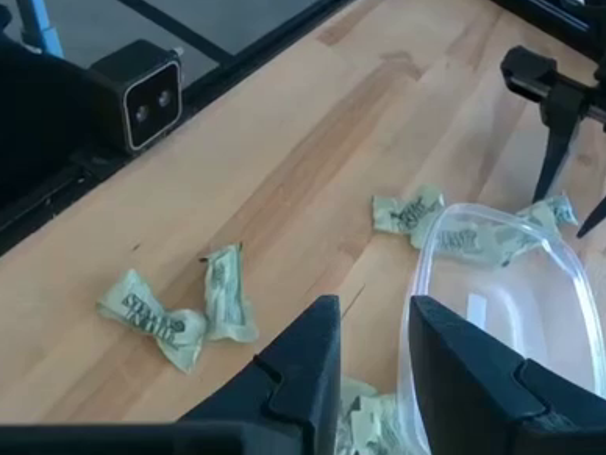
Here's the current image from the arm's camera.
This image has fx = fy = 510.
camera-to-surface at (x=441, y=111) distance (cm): 41.0
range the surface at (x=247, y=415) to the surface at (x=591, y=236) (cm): 37.7
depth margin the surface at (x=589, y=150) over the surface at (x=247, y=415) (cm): 37.0
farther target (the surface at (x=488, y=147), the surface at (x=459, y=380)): surface at (x=488, y=147)
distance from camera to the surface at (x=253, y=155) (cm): 33.0
